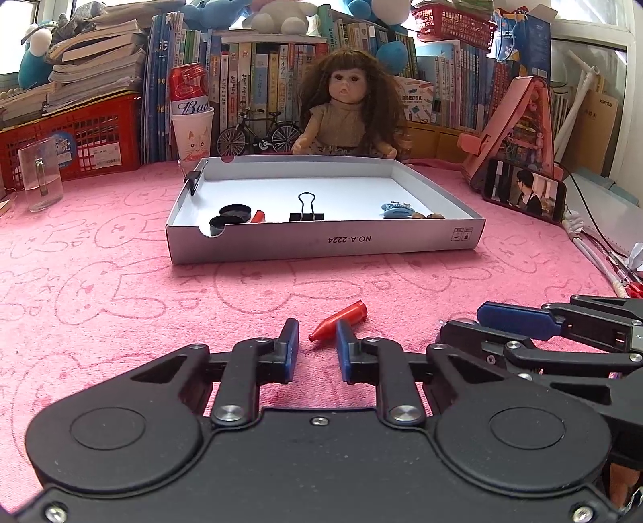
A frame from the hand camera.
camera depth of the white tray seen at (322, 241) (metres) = 0.245
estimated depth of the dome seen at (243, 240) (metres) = Not in the image.
